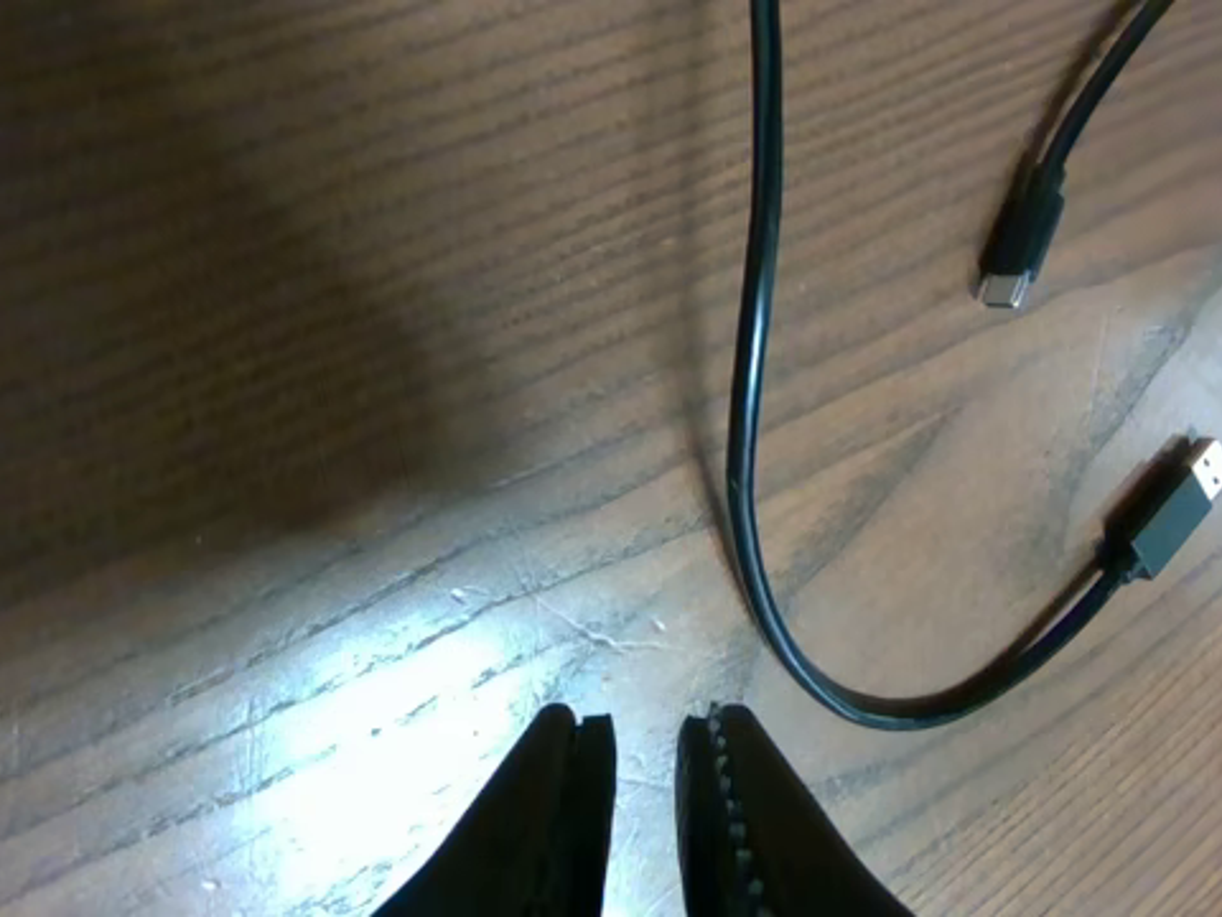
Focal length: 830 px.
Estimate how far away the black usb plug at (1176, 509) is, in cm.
21.7
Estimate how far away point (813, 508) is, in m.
0.165
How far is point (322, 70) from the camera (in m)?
0.118
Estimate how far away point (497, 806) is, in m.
0.070
